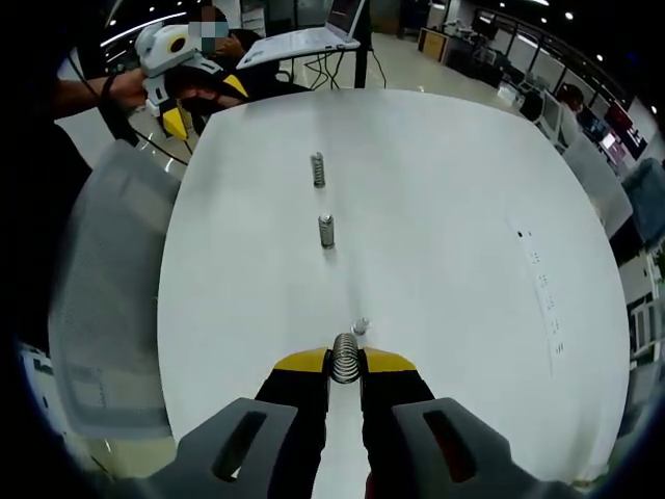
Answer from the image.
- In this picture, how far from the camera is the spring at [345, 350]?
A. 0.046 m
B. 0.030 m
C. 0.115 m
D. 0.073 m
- C. 0.115 m
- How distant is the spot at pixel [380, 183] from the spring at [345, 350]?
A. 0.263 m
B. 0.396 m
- A. 0.263 m
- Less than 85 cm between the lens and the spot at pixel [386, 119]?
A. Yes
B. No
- A. Yes
